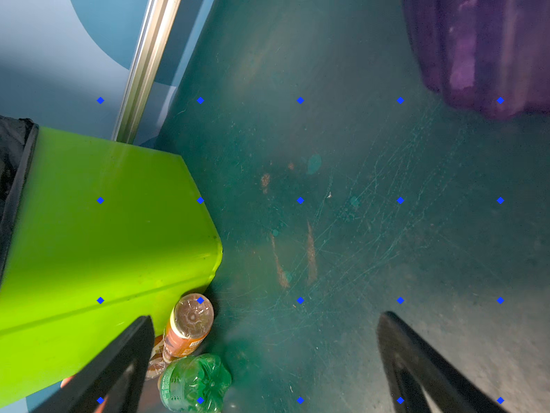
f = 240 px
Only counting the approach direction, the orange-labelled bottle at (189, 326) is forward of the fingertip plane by 14.0 cm.
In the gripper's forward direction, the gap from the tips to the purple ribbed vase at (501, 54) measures 4.0 cm.
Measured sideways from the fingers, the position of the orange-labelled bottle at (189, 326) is 8.6 cm to the left.
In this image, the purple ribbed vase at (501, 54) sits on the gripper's right.
